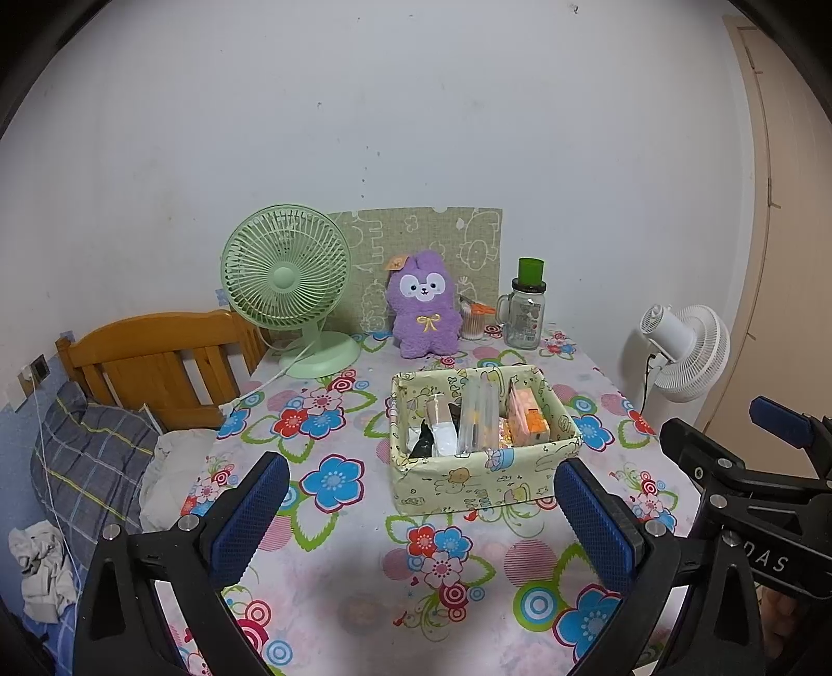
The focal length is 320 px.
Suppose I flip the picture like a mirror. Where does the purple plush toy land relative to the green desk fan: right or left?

Left.

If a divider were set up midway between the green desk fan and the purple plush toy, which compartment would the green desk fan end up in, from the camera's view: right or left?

Left.

